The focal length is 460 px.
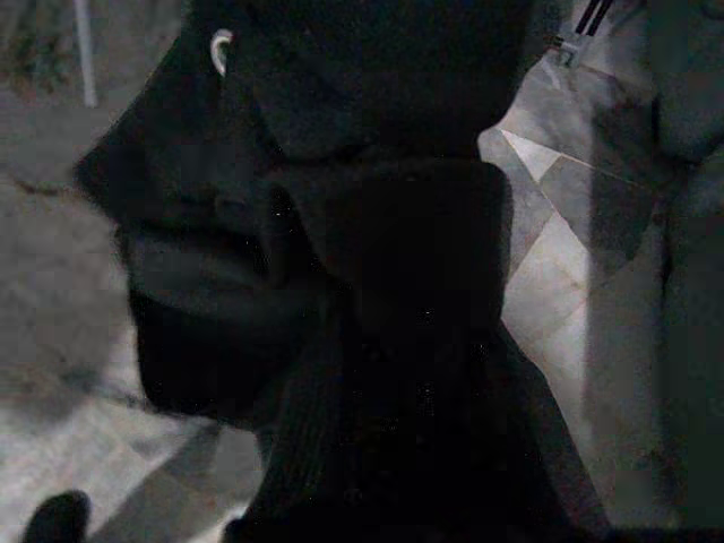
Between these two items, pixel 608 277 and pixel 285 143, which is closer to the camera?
pixel 285 143

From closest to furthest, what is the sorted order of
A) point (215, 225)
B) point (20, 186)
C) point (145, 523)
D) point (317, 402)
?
point (317, 402) < point (215, 225) < point (145, 523) < point (20, 186)

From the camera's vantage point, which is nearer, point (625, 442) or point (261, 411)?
point (261, 411)

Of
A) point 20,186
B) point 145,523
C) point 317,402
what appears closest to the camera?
point 317,402

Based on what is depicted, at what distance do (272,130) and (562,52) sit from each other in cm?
116.1

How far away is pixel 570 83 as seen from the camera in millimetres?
1030

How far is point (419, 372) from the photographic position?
0.072 m

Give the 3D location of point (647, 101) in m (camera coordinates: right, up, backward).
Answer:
(0.647, 0.367, -1.028)

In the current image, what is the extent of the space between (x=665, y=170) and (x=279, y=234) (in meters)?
1.107

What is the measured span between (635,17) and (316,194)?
141.1 cm

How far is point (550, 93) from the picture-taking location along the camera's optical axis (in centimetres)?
101.2

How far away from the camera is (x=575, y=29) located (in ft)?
3.272

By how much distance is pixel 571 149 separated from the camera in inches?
37.52

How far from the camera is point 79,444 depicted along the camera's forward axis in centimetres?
64.1

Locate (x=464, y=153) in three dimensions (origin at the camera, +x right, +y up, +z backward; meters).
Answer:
(0.015, 0.016, -0.065)

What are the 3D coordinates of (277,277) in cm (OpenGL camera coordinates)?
(-1.6, -0.3, -9.0)

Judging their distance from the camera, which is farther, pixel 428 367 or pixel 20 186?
pixel 20 186

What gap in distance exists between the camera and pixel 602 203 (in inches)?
35.80

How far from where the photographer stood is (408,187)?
2.43 inches

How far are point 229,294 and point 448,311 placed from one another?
0.052 metres

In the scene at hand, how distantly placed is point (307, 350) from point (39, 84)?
109.9cm

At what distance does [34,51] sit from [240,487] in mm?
937

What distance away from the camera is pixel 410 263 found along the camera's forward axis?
0.219ft
